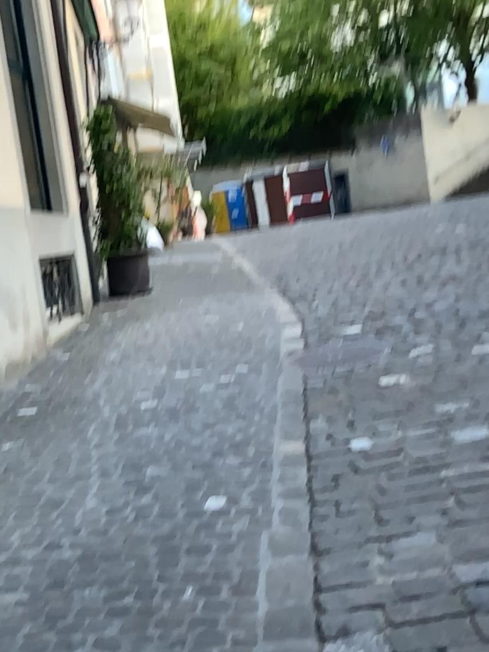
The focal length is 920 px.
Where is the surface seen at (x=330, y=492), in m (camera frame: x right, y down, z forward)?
(0.33, 0.63, 3.54)

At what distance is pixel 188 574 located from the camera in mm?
3006

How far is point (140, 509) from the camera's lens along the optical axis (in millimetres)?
3634

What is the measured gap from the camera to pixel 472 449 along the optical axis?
378 cm

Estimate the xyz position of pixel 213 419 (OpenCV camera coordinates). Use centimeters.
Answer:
(-16, 48, 475)

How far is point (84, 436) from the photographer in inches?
188

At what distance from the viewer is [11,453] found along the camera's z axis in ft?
15.2

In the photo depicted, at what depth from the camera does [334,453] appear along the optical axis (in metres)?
3.99

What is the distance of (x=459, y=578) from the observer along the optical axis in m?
2.74

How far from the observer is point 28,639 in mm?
2714

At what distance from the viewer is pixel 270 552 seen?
3097 mm
